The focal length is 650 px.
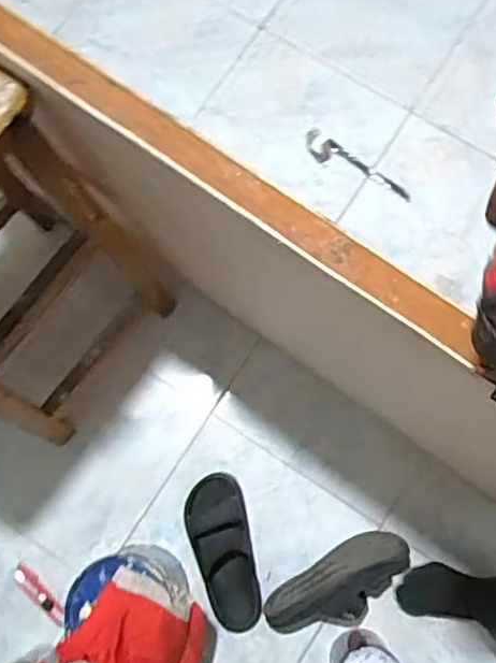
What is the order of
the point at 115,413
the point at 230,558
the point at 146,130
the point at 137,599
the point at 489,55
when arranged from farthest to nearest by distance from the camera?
the point at 489,55
the point at 115,413
the point at 230,558
the point at 137,599
the point at 146,130

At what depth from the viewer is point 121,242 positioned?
41.20 inches

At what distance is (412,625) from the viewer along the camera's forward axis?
4.001ft

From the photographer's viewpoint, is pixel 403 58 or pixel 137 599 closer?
pixel 137 599

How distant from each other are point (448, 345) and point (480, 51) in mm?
1209

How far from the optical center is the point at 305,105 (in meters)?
1.453

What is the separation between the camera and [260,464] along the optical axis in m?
1.289

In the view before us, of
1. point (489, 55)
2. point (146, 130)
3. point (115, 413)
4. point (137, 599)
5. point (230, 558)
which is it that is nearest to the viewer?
point (146, 130)

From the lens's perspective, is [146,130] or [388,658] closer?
[146,130]

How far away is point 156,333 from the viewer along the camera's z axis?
133.7 centimetres

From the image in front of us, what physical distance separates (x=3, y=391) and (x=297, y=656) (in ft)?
2.376

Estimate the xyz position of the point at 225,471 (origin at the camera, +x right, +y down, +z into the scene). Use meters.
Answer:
(-0.044, 0.277, 1.293)

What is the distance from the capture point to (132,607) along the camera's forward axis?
40.71 inches

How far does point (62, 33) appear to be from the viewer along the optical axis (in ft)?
4.886

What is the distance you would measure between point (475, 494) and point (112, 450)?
0.706 metres

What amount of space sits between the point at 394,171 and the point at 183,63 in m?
0.533

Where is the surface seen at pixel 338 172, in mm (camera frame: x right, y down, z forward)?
(196, -343, 1419)

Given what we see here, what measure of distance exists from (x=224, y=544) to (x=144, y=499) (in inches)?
7.21

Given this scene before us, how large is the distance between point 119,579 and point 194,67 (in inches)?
42.74

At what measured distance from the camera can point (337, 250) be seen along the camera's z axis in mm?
532

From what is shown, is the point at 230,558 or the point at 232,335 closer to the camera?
the point at 230,558

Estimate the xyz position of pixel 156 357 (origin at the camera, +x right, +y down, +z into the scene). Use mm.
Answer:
(-189, 53, 1344)

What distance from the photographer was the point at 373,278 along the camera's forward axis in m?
0.523
